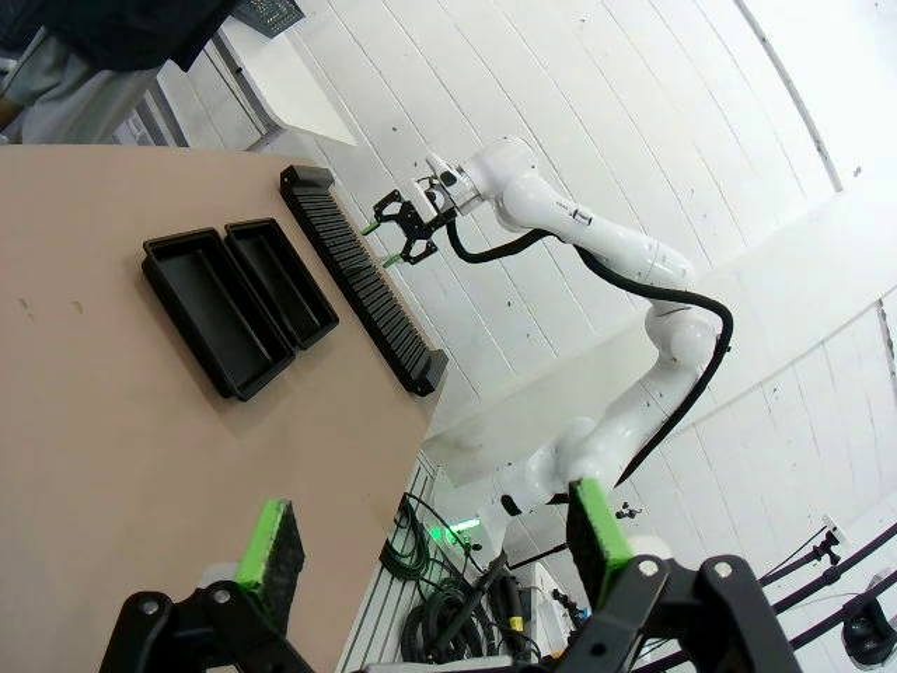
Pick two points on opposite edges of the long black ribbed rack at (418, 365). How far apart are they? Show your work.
True size ≈ 47.5 cm
Edges: (293, 165), (435, 389)
Size in the image = sqrt((435 - 293)^2 + (389 - 165)^2) = 265 px
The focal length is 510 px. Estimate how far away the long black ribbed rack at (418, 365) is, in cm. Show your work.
Distance = focal length * true size / size in the image = 510 * 47.5 / 265 = 91.4 cm
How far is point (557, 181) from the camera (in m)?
1.869
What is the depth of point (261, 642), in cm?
7.8
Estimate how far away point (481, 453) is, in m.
2.132
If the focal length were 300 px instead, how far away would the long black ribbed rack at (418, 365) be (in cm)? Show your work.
Distance = focal length * true size / size in the image = 300 * 47.5 / 265 = 53.8 cm
